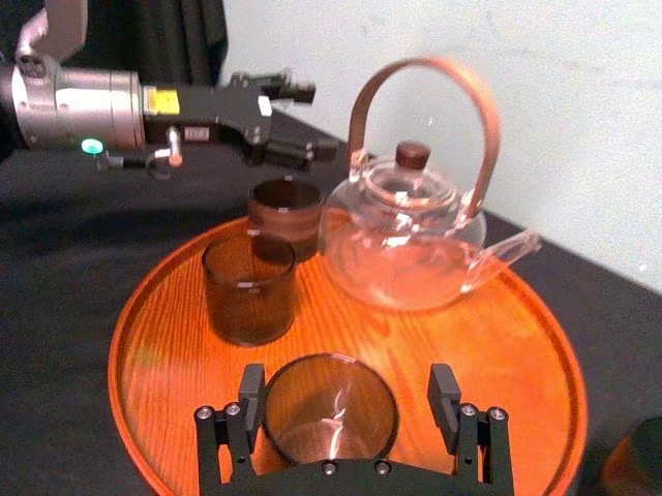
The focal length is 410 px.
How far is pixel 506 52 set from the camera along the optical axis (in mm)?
448

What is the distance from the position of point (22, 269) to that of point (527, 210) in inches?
20.68

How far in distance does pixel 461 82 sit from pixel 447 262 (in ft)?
0.42

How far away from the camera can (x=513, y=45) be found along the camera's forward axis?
1.446 feet

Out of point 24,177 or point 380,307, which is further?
point 24,177

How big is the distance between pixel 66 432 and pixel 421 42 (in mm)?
549

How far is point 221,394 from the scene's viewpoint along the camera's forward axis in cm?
26.1

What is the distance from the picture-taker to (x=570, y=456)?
229mm

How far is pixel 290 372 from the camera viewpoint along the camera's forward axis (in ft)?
0.68

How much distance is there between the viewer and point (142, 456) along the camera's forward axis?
21.1cm

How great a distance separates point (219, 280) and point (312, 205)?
120 millimetres

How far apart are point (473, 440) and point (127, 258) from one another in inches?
13.45

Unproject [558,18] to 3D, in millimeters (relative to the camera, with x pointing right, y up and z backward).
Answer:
(223, 235, -400)

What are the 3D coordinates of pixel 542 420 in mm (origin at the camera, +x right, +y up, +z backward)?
(135, -107, -261)

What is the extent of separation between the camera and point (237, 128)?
315mm

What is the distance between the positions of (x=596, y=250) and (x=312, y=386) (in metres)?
0.37

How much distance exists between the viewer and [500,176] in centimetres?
49.8

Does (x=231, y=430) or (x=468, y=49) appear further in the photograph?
(x=468, y=49)

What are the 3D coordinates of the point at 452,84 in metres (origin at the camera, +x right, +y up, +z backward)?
(0.150, 0.215, -0.511)

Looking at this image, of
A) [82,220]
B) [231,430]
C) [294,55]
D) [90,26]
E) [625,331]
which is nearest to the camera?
[231,430]

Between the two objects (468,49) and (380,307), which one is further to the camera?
(468,49)

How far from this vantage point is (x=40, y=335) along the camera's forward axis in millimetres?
295

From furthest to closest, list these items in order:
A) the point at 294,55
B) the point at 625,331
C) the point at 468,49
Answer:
the point at 294,55
the point at 468,49
the point at 625,331
